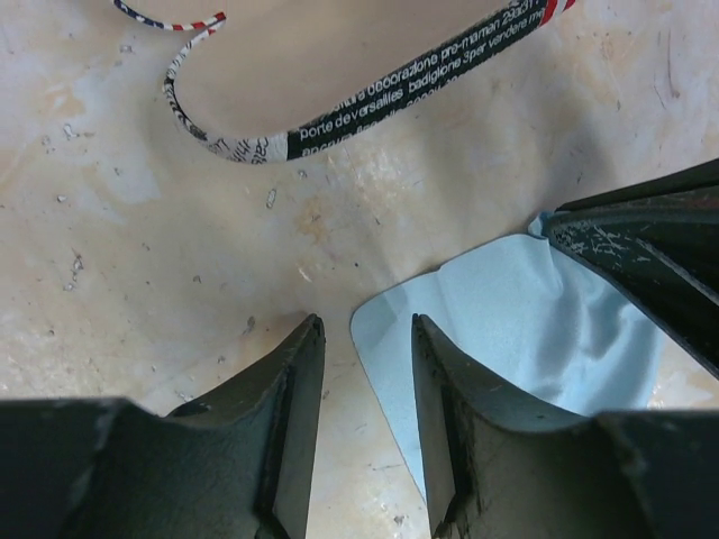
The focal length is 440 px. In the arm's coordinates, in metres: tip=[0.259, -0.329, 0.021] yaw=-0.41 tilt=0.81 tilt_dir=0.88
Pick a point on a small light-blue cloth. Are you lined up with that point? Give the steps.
Small light-blue cloth: at (517, 326)
Where the gripper would land, going straight down: (361, 321)
Error right in the picture: about 0.065 m
Error up in the picture: about -0.008 m
Picture right, in the arm's axes = (cos(yaw), sin(yaw)) = (cos(-0.41), sin(-0.41)) = (0.917, -0.399)
Picture up, in the arm's axes = (-sin(yaw), cos(yaw)) = (0.399, 0.917)
Move = error right * picture right + error up * picture up = 0.065 * (0.917, -0.399) + (-0.008) * (0.399, 0.917) = (0.056, -0.033) m
Target = tip + move = (0.259, -0.329) + (0.056, -0.033) = (0.315, -0.362) m
Length of the move = sqrt(0.056^2 + (-0.033)^2) = 0.065 m
Lined up (within 0.02 m)? 0.065 >= 0.02, so no
